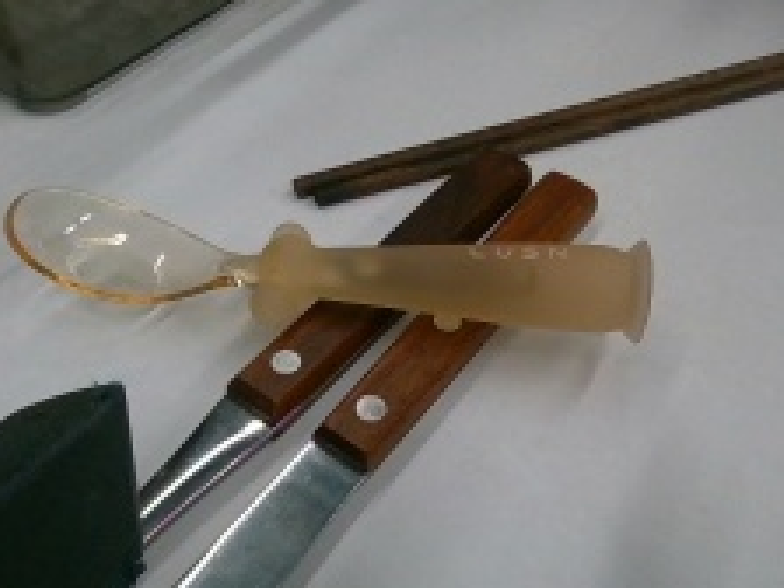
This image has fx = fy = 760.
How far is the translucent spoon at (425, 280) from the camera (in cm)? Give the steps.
Actual span: about 12.5 cm
Edges: (13, 242), (648, 301)
Apparent span = sqrt((648 - 13)^2 + (301 - 242)^2) = 638 px
Depth = focal length * actual span / apparent span = 760 * 12.5 / 638 = 14.9 cm
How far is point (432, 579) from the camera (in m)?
0.134
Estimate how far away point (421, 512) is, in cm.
14.2
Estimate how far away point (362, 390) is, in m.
0.147
